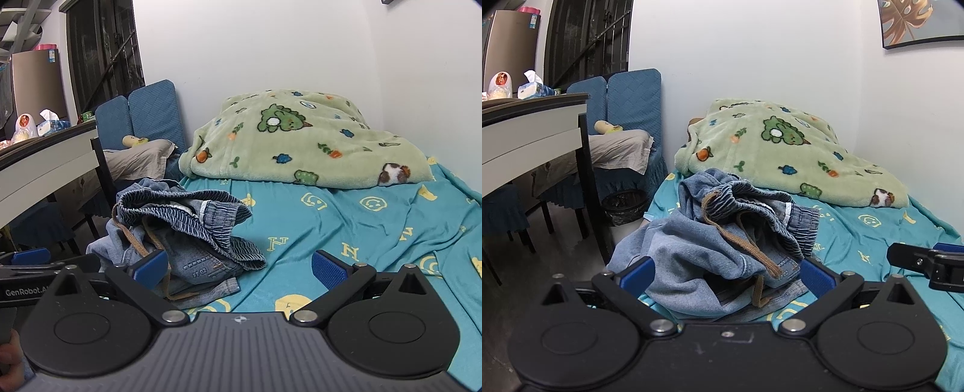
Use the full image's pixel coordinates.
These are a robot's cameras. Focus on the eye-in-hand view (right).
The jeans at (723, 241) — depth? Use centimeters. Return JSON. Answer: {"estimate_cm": 22.5}
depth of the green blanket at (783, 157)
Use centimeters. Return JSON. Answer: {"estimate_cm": 72.8}
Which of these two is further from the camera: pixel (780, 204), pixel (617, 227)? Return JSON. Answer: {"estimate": "pixel (617, 227)"}
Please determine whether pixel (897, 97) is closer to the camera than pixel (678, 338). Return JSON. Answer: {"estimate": false}
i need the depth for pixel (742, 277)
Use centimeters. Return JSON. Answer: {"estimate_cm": 21.3}
